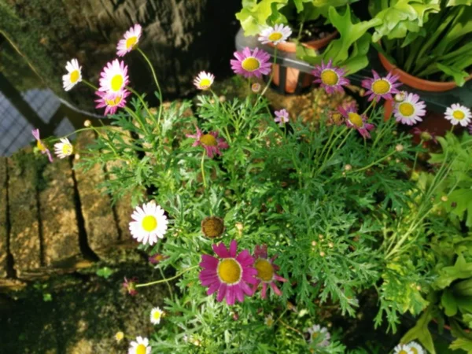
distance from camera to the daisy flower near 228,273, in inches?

It's 19.8 in away.

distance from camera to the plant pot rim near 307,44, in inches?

It's 30.6 in away.

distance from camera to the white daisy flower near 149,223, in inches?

It's 22.1 in away.

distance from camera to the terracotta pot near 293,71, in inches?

It's 33.0 in away.

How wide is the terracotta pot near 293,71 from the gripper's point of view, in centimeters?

About 11.5 cm.

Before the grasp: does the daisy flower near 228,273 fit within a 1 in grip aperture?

No

